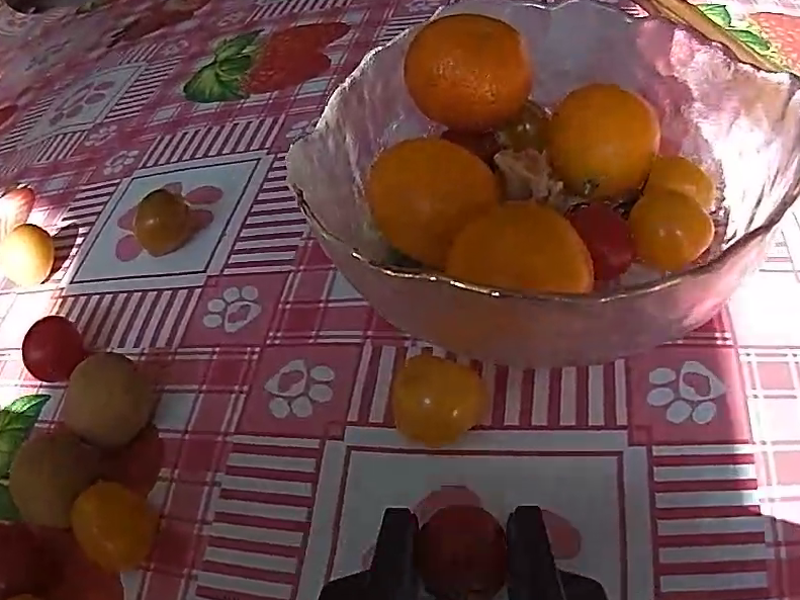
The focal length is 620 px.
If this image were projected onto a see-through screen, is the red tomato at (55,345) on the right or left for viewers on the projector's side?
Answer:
left
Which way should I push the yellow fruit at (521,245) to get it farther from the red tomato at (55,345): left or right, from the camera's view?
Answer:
right
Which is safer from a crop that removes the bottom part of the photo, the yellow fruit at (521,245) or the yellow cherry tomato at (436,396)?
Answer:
the yellow fruit
